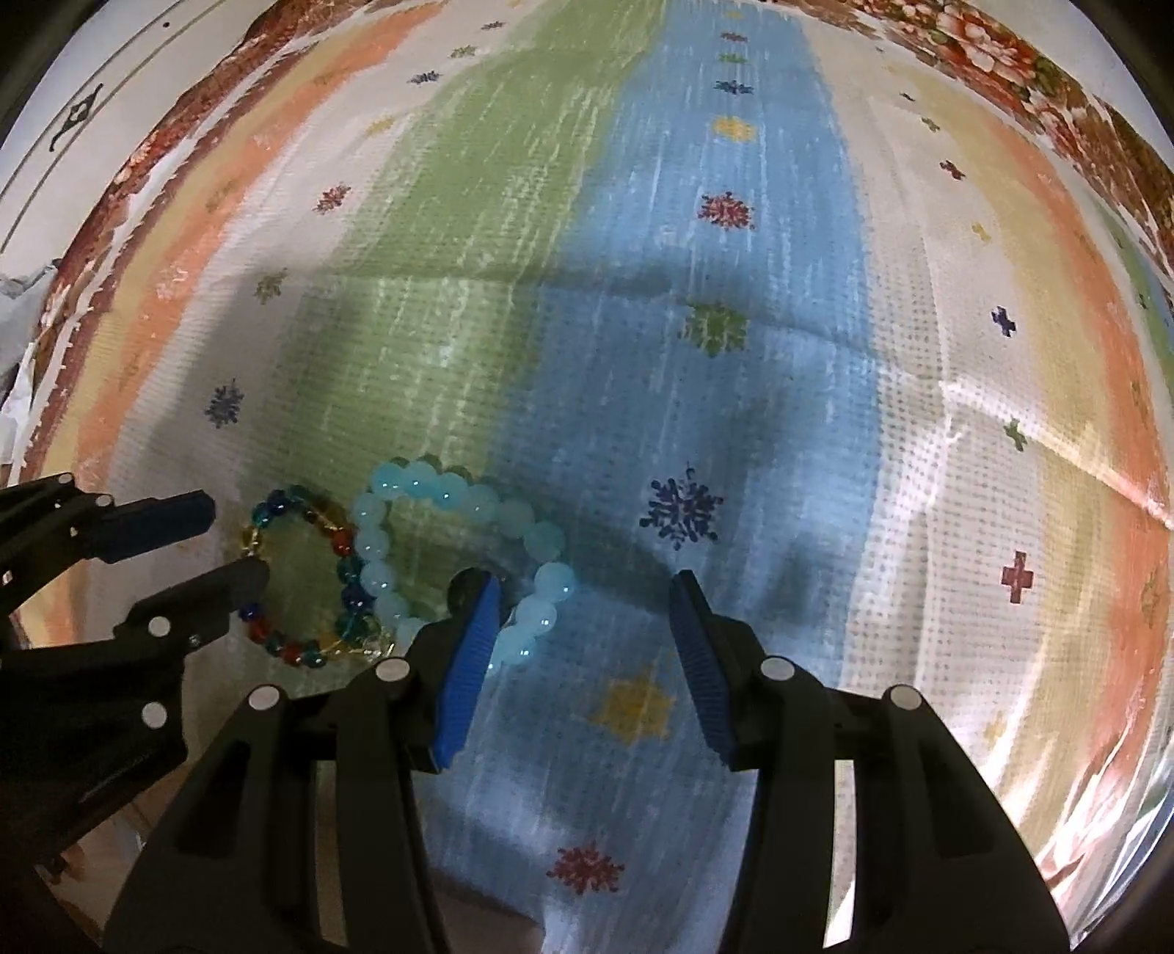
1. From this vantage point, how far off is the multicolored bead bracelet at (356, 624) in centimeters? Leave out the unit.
12.6
